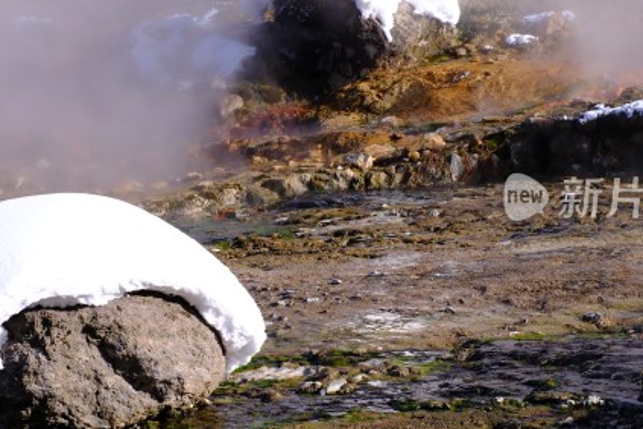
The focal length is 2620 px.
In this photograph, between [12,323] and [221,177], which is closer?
[12,323]

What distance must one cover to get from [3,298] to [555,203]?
41.2ft

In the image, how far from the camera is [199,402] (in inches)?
469

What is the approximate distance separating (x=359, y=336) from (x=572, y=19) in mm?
18534

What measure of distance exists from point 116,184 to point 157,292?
1467 centimetres

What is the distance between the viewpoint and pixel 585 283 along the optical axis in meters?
16.3

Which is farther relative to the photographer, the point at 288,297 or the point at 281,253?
the point at 281,253

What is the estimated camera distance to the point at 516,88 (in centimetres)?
2930

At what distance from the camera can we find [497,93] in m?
29.2

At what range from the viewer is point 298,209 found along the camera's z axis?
23147 mm

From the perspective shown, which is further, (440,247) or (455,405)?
(440,247)

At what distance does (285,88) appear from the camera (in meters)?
30.7

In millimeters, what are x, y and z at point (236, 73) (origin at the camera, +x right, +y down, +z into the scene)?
(-1003, -1658, 30880)

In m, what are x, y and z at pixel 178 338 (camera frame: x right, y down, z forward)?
(-0.61, 0.53, 11.11)

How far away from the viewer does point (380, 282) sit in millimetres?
17214

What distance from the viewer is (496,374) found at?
12.7 metres

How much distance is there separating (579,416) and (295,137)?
659 inches

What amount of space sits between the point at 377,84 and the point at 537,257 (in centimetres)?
1205

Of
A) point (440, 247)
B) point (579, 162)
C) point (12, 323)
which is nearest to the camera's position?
point (12, 323)

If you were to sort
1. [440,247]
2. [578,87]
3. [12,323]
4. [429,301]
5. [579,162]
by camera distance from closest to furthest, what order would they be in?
1. [12,323]
2. [429,301]
3. [440,247]
4. [579,162]
5. [578,87]

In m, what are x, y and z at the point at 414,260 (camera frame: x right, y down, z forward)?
(0.66, 0.33, 18.61)

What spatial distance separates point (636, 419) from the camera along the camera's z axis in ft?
36.3

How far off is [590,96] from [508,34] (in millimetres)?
3934
